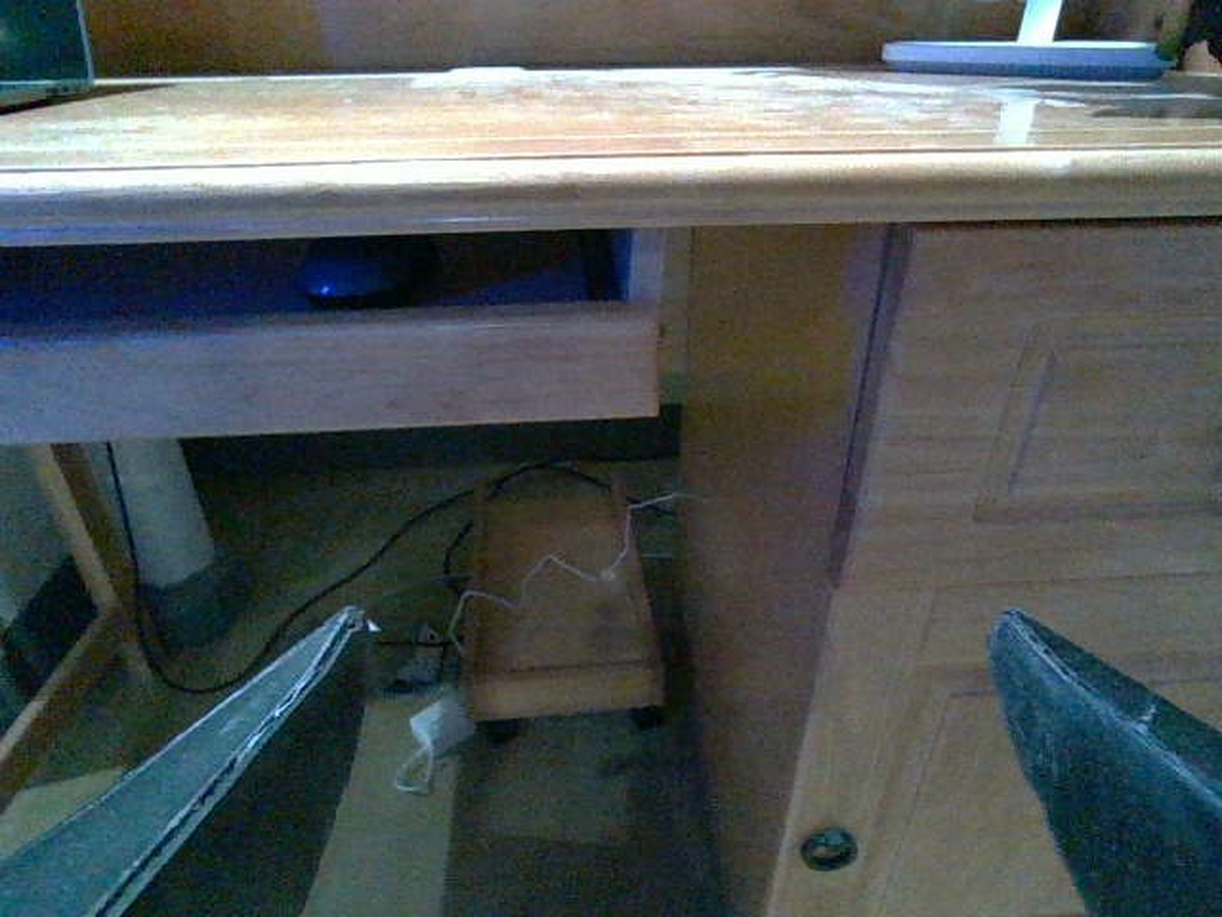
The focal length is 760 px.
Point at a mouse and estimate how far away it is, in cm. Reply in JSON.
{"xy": [354, 274], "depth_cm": 31.6}
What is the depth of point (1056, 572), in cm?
41.8
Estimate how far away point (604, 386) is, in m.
0.336
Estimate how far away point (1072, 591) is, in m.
0.426
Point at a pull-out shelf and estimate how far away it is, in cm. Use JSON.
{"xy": [327, 373], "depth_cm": 32.2}
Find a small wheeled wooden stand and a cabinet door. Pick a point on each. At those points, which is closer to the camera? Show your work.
Small wheeled wooden stand: at (564, 612), depth ≈ 105.7 cm
Cabinet door: at (1032, 554), depth ≈ 41.0 cm
Comparison: 41.0 < 105.7
Answer: cabinet door
